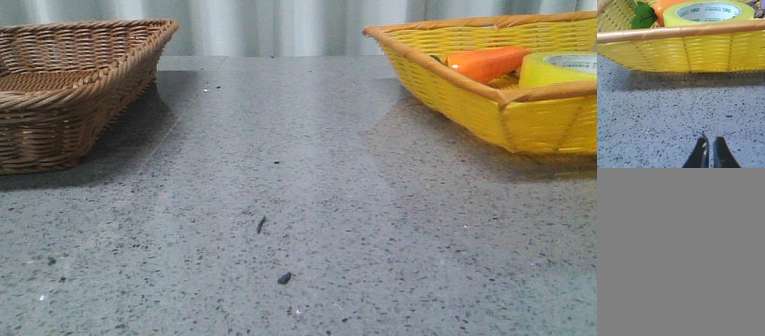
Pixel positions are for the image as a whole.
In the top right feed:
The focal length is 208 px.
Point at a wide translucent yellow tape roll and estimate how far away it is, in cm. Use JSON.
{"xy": [709, 12], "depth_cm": 30.0}
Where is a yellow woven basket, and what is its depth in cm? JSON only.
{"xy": [711, 50], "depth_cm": 20.8}
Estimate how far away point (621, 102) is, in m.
0.218
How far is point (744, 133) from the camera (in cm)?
17.9
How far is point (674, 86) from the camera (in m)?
0.237
